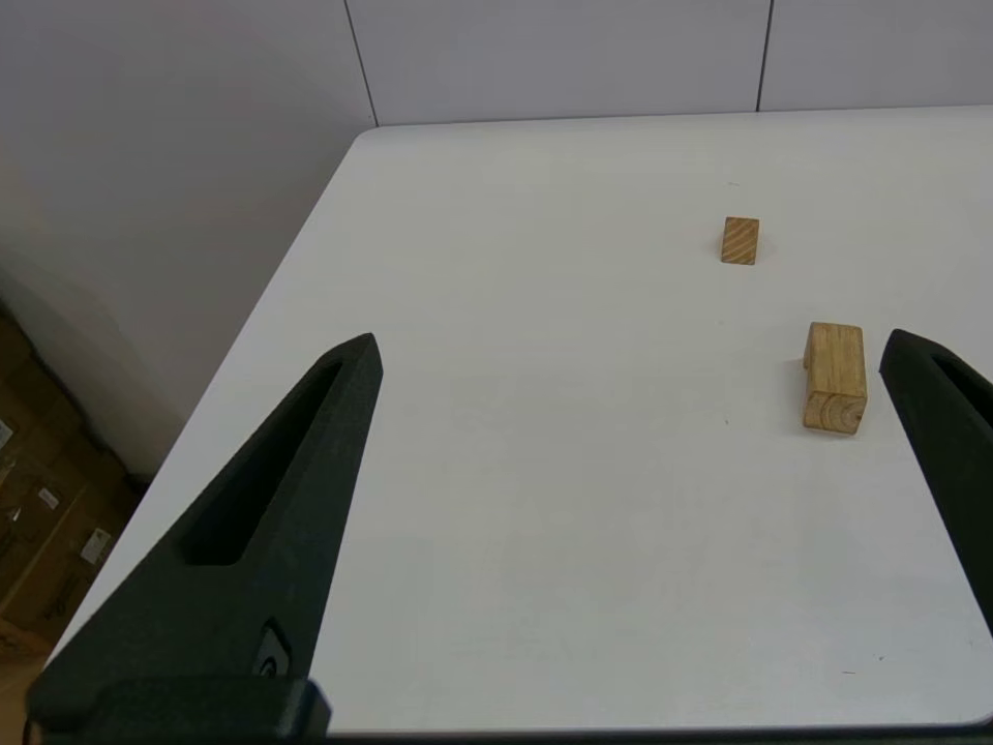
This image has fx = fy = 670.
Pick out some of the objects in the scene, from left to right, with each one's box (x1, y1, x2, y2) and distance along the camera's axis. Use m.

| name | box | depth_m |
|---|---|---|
| brown cardboard box | [0, 489, 125, 643] | 1.042 |
| wooden block | [721, 216, 759, 265] | 0.494 |
| wooden block | [803, 323, 867, 435] | 0.376 |

